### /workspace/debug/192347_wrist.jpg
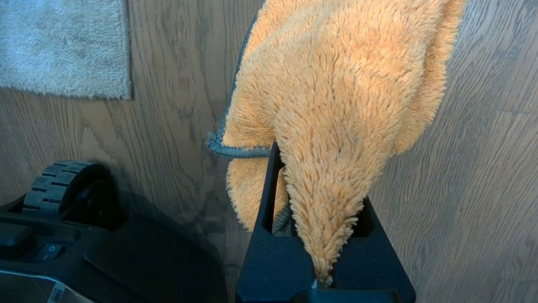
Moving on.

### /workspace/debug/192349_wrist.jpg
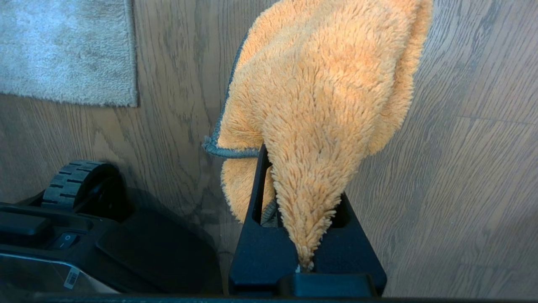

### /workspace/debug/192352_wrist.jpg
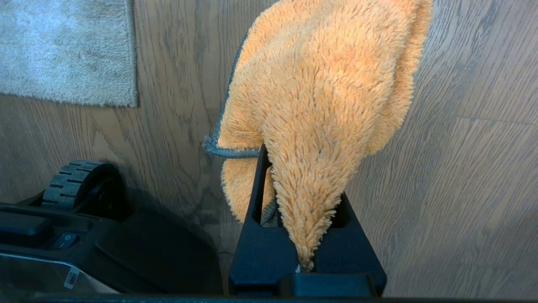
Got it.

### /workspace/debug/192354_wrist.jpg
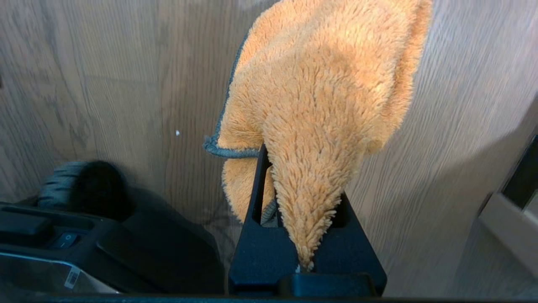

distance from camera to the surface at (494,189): 497 mm
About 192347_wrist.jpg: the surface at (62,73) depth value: 441 mm
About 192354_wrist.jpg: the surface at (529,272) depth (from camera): 572 mm
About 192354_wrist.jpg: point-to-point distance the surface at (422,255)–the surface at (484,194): 180 mm
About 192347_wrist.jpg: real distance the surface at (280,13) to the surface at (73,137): 510 mm
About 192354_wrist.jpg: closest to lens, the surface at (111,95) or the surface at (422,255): The surface at (111,95)
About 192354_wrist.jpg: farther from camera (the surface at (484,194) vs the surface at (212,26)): The surface at (484,194)
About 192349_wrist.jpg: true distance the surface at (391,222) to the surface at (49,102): 682 mm
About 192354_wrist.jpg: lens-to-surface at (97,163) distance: 461 mm
